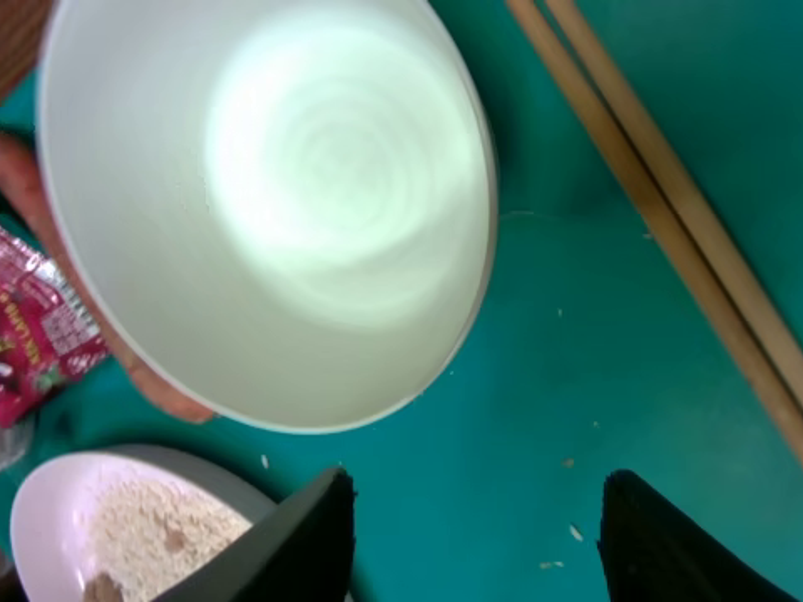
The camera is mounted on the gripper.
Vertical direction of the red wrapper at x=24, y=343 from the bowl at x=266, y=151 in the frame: down
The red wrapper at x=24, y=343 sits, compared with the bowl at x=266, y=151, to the left in the photo.
